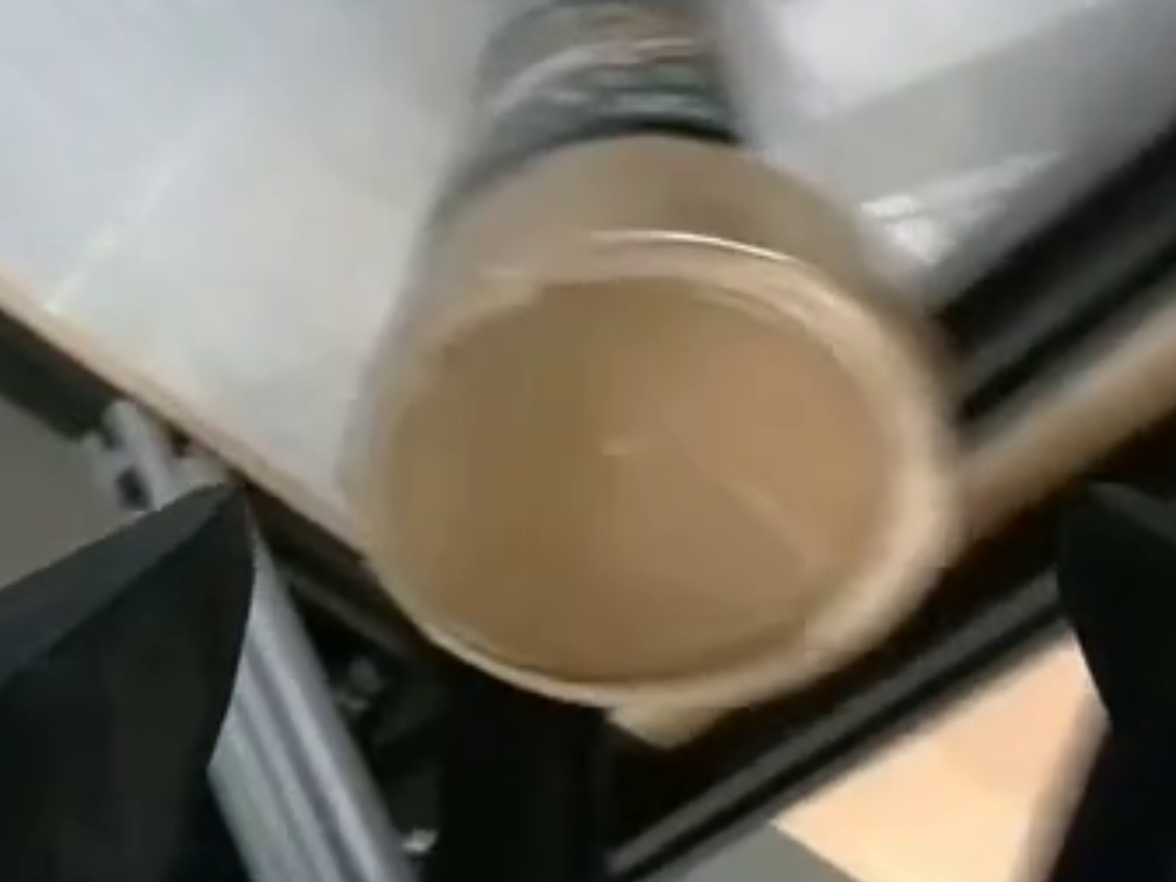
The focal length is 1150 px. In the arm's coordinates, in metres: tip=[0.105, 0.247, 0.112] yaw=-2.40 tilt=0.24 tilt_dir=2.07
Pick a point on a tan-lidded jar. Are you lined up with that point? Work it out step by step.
Tan-lidded jar: pixel (652, 442)
Where the gripper would land: (680, 464)
Offset right in the image ≈ -0.003 m
Offset up in the image ≈ 0.001 m
Image right, in the arm's axes = (cos(yaw), sin(yaw)) = (cos(-2.40), sin(-2.40)) = (-0.737, -0.675)
Image up, in the arm's axes = (-sin(yaw), cos(yaw)) = (0.675, -0.737)
Move = offset right × image right + offset up × image up = -0.003 × (-0.737, -0.675) + 0.001 × (0.675, -0.737) = (0.003, 0.001) m
New position = tip + move = (0.105, 0.247) + (0.003, 0.001) = (0.108, 0.248) m
Length of the move = √(0.003² + 0.001²) = 0.003 m
Lined up (within 0.02 m)? 0.003 < 0.02, so yes
